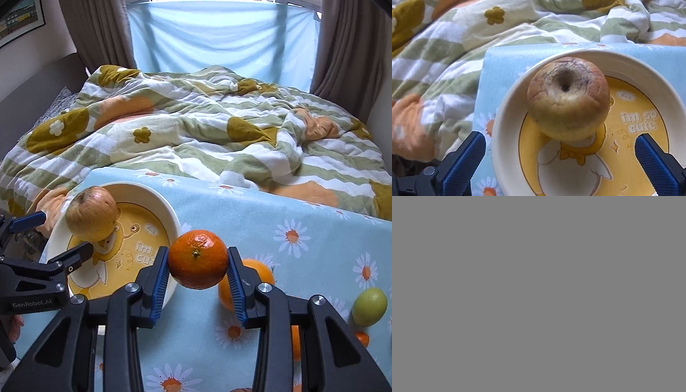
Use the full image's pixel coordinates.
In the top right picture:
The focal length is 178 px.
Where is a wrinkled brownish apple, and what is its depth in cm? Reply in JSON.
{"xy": [568, 100], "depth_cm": 12.6}
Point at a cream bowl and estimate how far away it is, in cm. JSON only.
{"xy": [507, 125], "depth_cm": 15.6}
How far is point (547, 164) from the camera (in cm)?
15.7
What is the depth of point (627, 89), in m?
0.203
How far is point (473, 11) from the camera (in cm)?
49.1
